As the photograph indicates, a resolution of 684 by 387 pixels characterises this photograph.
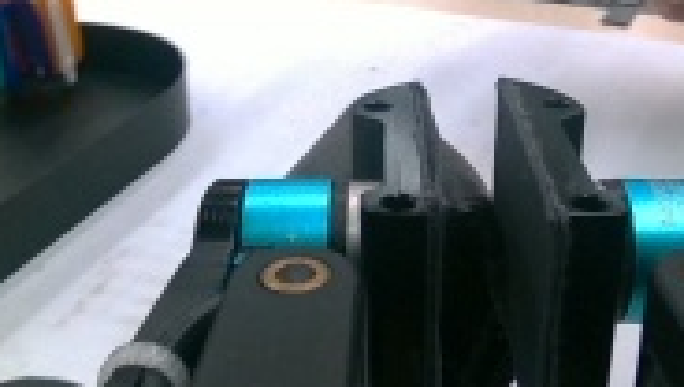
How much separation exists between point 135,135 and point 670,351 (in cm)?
30.8

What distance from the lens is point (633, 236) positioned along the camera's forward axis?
84 millimetres

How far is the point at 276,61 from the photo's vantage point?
1.587ft

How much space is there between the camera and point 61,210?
31.7cm

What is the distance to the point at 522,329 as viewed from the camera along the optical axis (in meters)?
0.094

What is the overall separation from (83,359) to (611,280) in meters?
0.214

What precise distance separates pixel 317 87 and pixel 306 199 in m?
0.364

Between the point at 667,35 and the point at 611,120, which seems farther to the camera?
the point at 667,35

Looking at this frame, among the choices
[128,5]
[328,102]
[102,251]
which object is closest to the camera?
[102,251]

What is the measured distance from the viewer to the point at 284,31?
53.3 cm

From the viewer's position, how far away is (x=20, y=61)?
0.409 m

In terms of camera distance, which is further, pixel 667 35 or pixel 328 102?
pixel 667 35

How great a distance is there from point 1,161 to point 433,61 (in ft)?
0.800

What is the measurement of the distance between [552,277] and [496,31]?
47.0cm

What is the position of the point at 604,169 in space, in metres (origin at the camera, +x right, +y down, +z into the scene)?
(0.121, -0.011, 0.365)

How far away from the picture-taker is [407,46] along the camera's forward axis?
50.3 cm

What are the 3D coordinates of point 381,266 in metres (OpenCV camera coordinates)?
(0.004, 0.007, 0.084)

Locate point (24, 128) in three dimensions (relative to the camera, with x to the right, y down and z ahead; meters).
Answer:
(-0.155, -0.032, 0.404)

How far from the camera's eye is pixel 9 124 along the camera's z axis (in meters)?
0.407

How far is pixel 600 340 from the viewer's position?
0.281 feet

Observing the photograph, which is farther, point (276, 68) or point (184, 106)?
point (276, 68)

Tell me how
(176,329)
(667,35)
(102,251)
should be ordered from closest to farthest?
(176,329)
(102,251)
(667,35)

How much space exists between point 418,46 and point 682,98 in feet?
0.530
